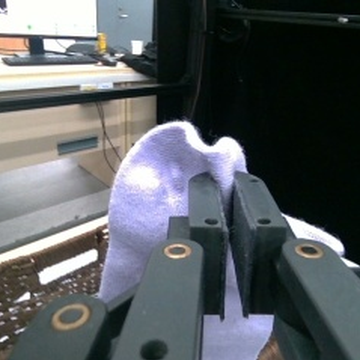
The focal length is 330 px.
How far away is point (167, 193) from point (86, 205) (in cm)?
183.1

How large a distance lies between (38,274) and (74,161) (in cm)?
205.2

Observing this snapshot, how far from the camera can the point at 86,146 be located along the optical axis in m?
1.707

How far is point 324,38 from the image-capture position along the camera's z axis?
1.220 m

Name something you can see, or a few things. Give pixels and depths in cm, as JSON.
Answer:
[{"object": "sock", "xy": [160, 181], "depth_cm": 9.8}]

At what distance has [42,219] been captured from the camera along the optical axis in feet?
5.603

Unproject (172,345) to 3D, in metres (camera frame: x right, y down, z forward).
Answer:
(-0.001, 0.023, 0.045)

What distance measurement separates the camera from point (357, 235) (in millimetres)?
1300

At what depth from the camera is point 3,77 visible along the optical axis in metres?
1.328

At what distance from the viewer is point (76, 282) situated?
427 mm

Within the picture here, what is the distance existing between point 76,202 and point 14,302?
1.549 metres

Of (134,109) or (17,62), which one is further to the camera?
(134,109)

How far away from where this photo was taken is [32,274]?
383 mm

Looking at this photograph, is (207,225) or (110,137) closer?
(207,225)

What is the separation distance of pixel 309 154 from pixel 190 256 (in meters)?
1.444

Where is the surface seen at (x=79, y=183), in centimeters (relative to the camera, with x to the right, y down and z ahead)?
(-63.6, 2.0, 208.0)

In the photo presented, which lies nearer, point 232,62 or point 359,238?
point 359,238

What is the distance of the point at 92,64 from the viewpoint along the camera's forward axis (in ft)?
5.648
